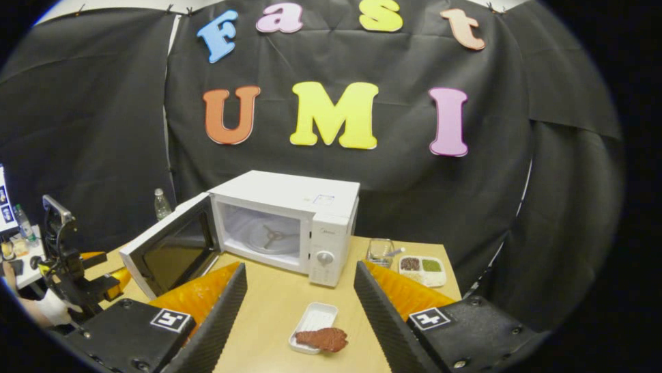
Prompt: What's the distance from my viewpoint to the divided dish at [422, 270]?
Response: 58.6 centimeters

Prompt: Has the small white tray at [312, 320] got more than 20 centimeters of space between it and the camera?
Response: yes

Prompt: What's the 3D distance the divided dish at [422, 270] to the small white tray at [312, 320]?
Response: 36.9 centimeters

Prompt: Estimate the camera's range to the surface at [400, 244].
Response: 75.7 centimeters

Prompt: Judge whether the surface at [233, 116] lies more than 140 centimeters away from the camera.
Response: no

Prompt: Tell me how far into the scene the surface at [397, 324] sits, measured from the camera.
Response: 7.4 centimeters

